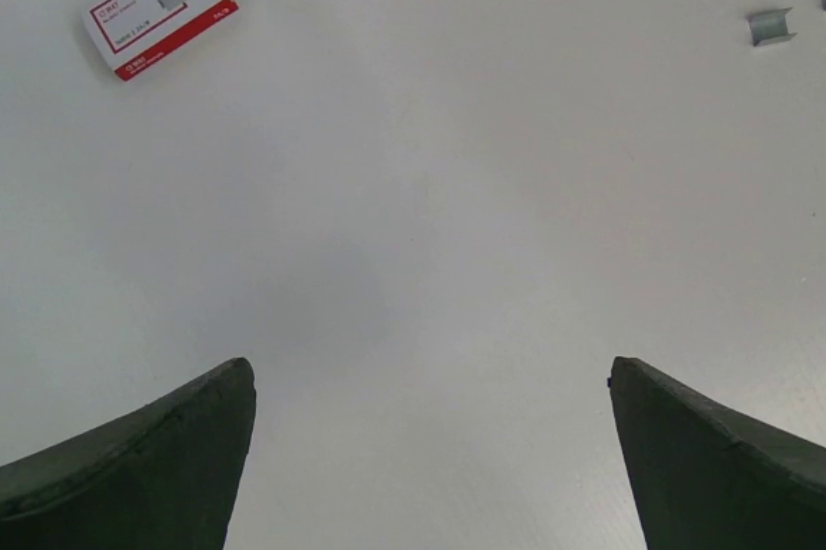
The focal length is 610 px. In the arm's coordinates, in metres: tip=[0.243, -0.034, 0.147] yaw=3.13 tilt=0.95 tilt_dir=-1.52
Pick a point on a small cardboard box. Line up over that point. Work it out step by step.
Small cardboard box: at (154, 13)
Spot straight below the gripper: (461, 356)
Offset right in the image ~ -0.147 m
Offset up in the image ~ 0.166 m
Image right, in the arm's axes = (cos(yaw), sin(yaw)) = (cos(3.13), sin(3.13)) = (-1.000, 0.012)
Image up, in the arm's axes = (-sin(yaw), cos(yaw)) = (-0.012, -1.000)
Move = offset right * image right + offset up * image up = -0.147 * (-1.000, 0.012) + 0.166 * (-0.012, -1.000) = (0.145, -0.168) m
Goal = tip + move = (0.243, -0.034) + (0.145, -0.168) = (0.388, -0.202) m
Distance to move = sqrt(0.145**2 + (-0.168)**2) = 0.222 m
Lined up before moving (within 0.02 m)? 0.222 >= 0.02, so no
